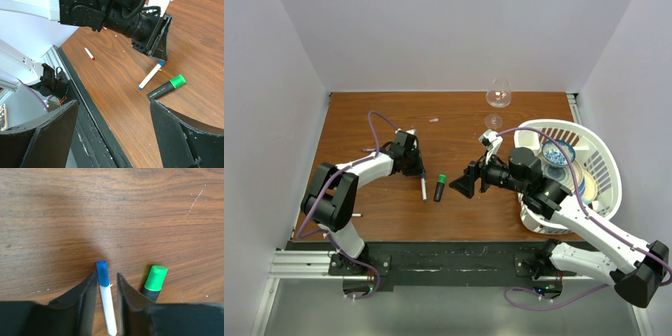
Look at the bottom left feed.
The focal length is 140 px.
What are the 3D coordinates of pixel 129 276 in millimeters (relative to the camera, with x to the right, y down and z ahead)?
(21, 31, 183)

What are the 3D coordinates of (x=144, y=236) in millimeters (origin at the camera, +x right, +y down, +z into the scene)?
(38, -21, 171)

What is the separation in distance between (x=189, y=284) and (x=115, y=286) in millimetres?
139

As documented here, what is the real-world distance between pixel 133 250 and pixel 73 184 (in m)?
0.097

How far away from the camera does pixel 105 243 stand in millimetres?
156

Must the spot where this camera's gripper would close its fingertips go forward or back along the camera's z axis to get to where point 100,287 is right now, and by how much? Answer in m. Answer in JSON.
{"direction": "forward", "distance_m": 0.019}

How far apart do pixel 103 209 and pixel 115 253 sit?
0.173 feet

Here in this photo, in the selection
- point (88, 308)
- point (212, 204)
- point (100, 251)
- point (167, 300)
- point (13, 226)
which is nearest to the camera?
point (88, 308)

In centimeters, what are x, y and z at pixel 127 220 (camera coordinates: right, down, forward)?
(1.5, -3.8, 15.6)

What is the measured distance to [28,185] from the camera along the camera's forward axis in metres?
0.115

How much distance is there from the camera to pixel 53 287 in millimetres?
152

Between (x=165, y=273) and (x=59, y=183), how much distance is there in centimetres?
16.4

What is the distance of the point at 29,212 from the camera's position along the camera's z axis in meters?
0.121

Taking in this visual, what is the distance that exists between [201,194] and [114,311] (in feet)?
0.654

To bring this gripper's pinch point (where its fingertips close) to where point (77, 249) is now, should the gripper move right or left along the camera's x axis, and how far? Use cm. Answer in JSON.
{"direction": "left", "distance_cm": 3.2}

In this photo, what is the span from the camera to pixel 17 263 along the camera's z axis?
0.132m

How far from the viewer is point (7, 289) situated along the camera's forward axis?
0.447 ft

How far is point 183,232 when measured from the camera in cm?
19.1

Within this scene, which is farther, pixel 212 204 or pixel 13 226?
pixel 212 204

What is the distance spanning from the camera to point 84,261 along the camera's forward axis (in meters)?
0.155

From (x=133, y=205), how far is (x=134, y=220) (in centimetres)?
1.6

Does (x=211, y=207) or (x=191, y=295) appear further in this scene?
(x=191, y=295)

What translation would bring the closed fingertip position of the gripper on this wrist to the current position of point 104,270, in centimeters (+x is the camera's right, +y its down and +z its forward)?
(-0.3, -0.4, 0.8)

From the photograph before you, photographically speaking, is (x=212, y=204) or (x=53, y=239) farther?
(x=212, y=204)

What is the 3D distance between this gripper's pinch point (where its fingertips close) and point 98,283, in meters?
0.028

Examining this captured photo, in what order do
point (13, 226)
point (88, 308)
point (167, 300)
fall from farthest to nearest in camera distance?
point (167, 300) → point (13, 226) → point (88, 308)

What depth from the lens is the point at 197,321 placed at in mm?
31
